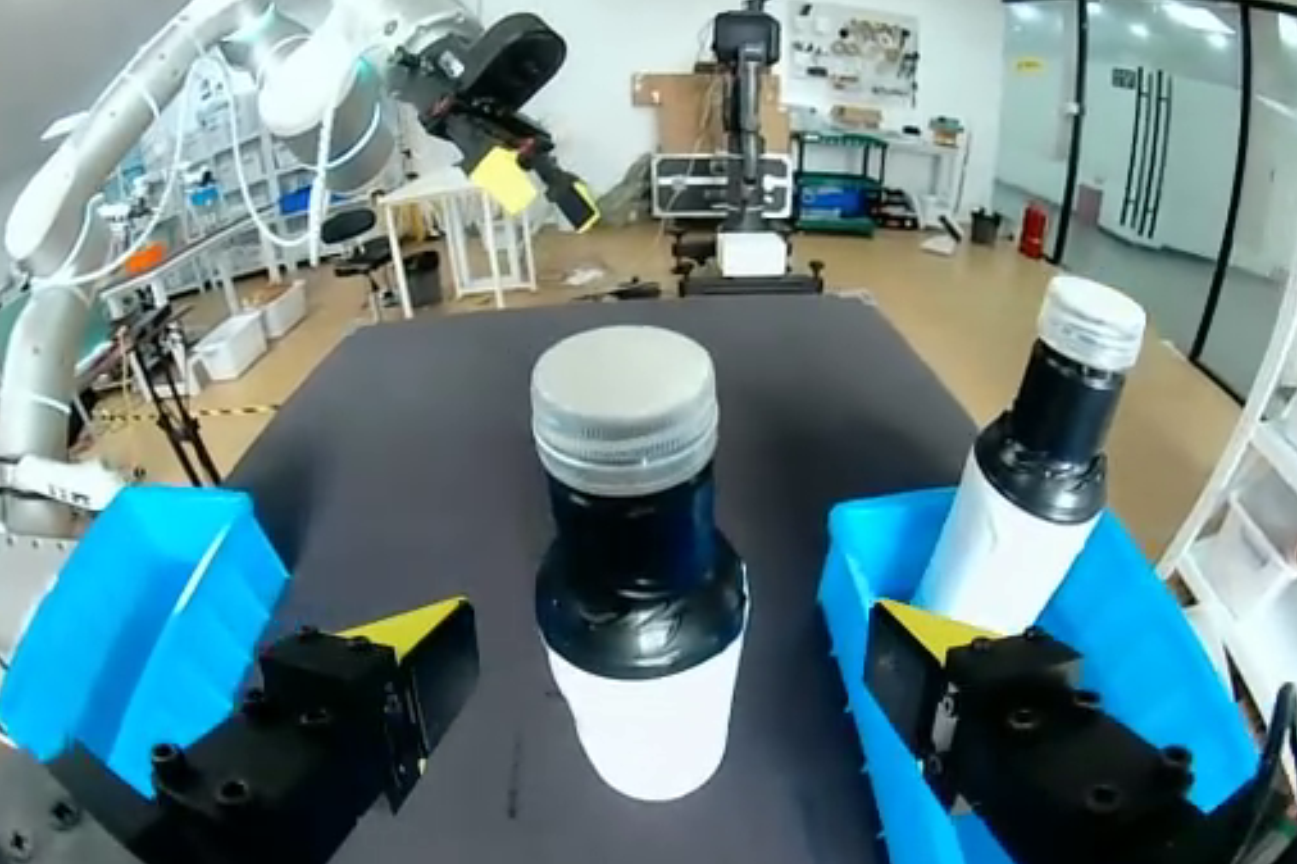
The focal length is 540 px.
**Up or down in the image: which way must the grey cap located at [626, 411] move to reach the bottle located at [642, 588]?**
down

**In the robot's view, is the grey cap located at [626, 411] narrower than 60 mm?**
yes

